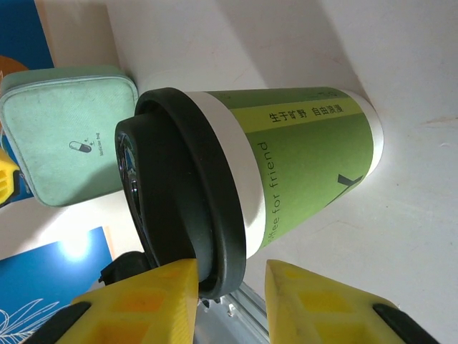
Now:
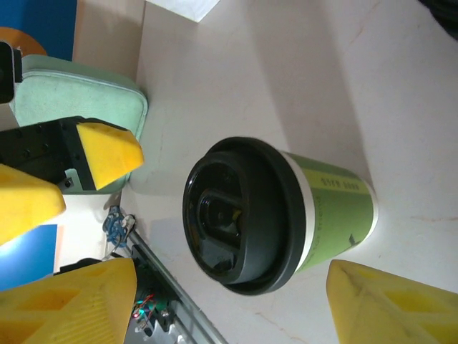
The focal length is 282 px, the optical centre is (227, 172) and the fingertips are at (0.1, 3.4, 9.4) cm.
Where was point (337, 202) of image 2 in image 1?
[301, 139]
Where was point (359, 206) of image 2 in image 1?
[344, 134]
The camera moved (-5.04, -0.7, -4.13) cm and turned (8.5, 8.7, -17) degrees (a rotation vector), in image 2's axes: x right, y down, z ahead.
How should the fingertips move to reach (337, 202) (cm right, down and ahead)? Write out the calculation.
Same point in image 1: (301, 139)
Lens distortion: small
Without the rotation = (301, 139) rotated by (-8.5, -8.7, 17) degrees = (257, 197)
Disparity in x = 257 - 337 = -80 px
Pixels from centre = 257 - 227 = 30 px
Depth = (focal length * move right - pixels from centre * move ahead) / disparity = (282 * (-5.04) - 30 * (-4.13)) / (-80) = (-1421.28 - (-123.9)) / (-80) = -1297.38 / (-80) = 16.2 cm
Right of the camera = (x - centre x) * depth / focal length = (337 - 227) * 16.2 / 282 = 6.3 cm
Down from the camera = (y - centre y) * depth / focal length = (202 - 172) * 16.2 / 282 = 1.7 cm
From the fingertips = (right, down, depth) - fingertips = (6.3, 1.7, 16.2) - (0.1, 3.4, 9.4) = (6.2, -1.7, 6.8) cm
Would the fingertips close on that exact spot? no
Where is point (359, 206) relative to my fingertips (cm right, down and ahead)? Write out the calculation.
Same point in image 1: (344, 134)
Lens distortion: small
Without the rotation = (344, 134) rotated by (-8.5, -8.7, 17) degrees = (296, 204)
Disparity in x = 296 - 359 = -63 px
Pixels from centre = 296 - 227 = 69 px
Depth = (focal length * move right - pixels from centre * move ahead) / disparity = (282 * (-5.04) - 69 * (-4.13)) / (-63) = (-1421.28 - (-284.97)) / (-63) = -1136.31 / (-63) = 18.0 cm
Right of the camera = (x - centre x) * depth / focal length = (359 - 227) * 18.0 / 282 = 8.4 cm
Down from the camera = (y - centre y) * depth / focal length = (206 - 172) * 18.0 / 282 = 2.2 cm
From the fingertips = (right, down, depth) - fingertips = (8.4, 2.2, 18.0) - (0.1, 3.4, 9.4) = (8.3, -1.2, 8.6) cm
Would the fingertips close on that exact spot? no
